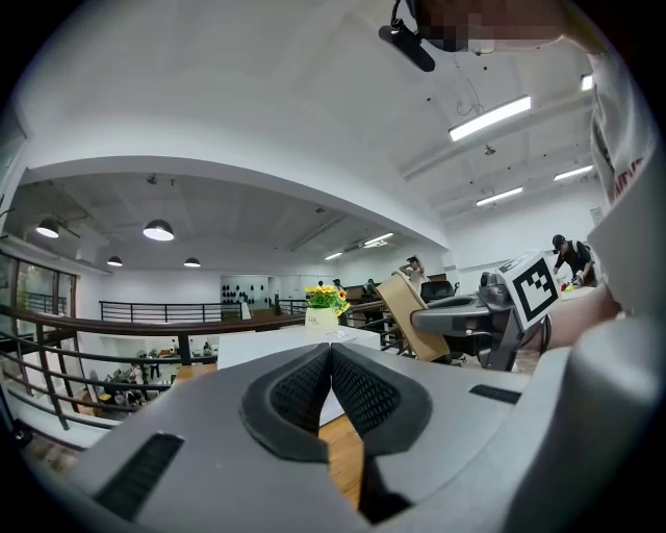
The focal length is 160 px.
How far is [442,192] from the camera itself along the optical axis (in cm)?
353.0

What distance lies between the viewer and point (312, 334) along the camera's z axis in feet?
1.581

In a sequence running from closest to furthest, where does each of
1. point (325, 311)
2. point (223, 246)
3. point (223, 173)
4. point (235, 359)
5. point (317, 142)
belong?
point (235, 359), point (325, 311), point (223, 173), point (317, 142), point (223, 246)

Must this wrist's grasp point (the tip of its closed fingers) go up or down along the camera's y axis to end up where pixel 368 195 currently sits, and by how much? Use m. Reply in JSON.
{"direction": "up", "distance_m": 1.022}

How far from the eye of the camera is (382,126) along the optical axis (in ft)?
6.575

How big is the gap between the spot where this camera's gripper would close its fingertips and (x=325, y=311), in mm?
448

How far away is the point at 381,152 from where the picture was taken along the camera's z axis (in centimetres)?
256.1

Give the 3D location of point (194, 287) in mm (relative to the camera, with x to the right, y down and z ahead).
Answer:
(-4916, 759, 4488)

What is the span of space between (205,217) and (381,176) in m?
4.258

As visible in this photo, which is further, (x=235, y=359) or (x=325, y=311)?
(x=325, y=311)

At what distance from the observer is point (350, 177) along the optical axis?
6.000ft

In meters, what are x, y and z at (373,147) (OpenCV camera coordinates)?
(0.744, -2.196, 2.433)

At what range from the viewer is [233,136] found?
3.337ft

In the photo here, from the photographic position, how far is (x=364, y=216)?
204.6cm

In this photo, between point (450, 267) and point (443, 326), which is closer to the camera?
point (443, 326)

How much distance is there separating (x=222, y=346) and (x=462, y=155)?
4.336 m

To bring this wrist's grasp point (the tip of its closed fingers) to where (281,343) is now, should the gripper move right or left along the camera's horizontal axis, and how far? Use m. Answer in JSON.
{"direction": "left", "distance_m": 0.149}

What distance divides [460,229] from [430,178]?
7.660 ft

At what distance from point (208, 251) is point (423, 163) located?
6.633 meters

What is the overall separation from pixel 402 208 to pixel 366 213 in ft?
3.418

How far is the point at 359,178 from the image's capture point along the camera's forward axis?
1.953 m

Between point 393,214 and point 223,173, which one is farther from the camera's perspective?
point 393,214

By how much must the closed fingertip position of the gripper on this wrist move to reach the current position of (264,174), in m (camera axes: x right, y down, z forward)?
(-0.574, -0.826, 1.035)

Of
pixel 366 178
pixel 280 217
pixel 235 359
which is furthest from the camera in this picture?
pixel 280 217

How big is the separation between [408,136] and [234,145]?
2773mm

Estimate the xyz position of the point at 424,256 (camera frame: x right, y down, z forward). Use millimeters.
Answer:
(3224, -350, 5074)

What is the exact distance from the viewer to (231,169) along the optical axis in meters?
1.005
